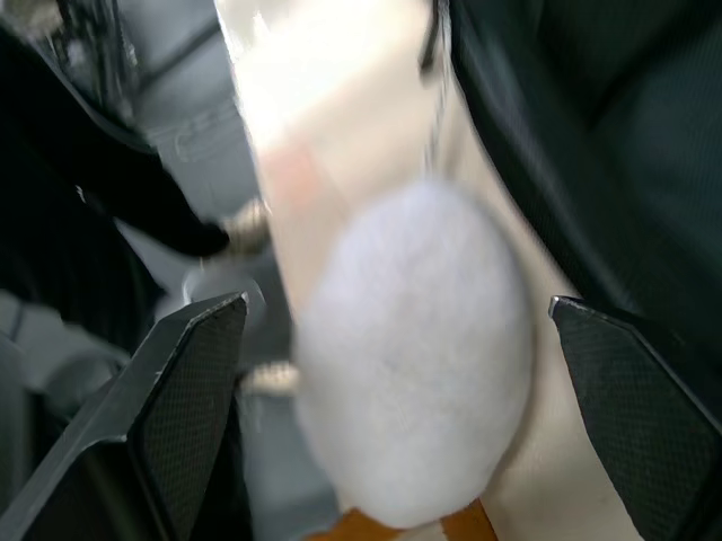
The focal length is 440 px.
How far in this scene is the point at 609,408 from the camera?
0.08m

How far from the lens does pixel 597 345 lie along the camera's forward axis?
0.08 metres

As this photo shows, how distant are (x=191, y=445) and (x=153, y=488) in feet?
0.04

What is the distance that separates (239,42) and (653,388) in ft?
0.98

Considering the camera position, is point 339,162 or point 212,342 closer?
point 212,342

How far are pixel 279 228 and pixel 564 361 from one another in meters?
0.15

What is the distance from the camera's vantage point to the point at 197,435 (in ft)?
0.24

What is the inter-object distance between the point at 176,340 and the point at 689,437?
75mm

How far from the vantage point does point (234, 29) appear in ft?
0.95

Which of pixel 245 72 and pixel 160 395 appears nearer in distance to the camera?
pixel 160 395

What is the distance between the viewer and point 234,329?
9.5 cm

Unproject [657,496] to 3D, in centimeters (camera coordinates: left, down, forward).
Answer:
(-4.5, 3.5, 6.7)

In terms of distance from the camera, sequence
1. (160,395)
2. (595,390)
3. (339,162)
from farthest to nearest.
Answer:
(339,162), (595,390), (160,395)

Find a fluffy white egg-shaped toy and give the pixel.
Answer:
(417, 349)

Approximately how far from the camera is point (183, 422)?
0.07m

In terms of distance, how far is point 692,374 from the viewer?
0.06 meters

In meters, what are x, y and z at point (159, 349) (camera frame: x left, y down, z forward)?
(0.031, 0.013, 0.069)

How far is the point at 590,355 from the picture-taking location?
0.09 m
